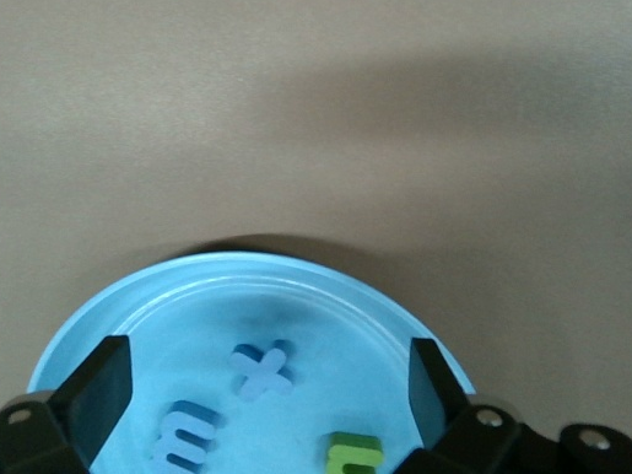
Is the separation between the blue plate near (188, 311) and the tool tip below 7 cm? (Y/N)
Y

